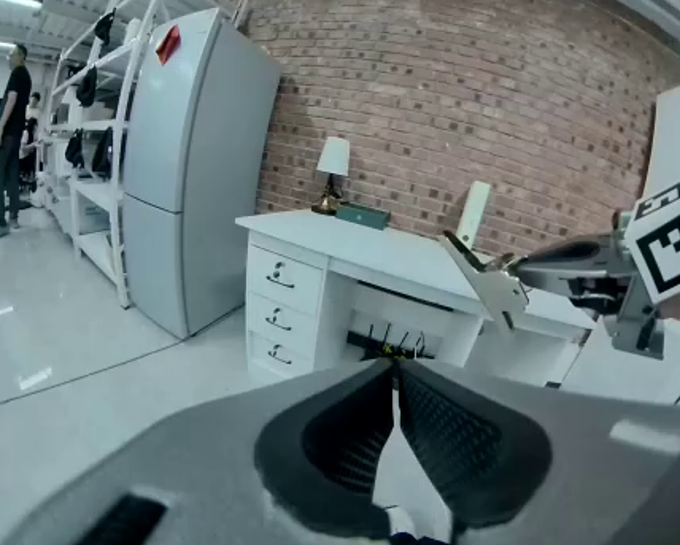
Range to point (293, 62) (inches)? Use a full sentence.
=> Point (293, 62) lies at roughly 44.4in from the camera.
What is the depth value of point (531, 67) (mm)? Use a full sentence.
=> Seen from the camera, point (531, 67) lies at a depth of 686mm.
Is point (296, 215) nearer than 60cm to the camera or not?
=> no
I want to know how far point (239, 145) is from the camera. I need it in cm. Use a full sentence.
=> In this image, the depth of point (239, 145) is roughly 110.8cm.
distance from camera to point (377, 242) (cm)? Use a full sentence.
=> In camera coordinates, point (377, 242) has a depth of 91.2cm.
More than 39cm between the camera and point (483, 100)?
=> yes
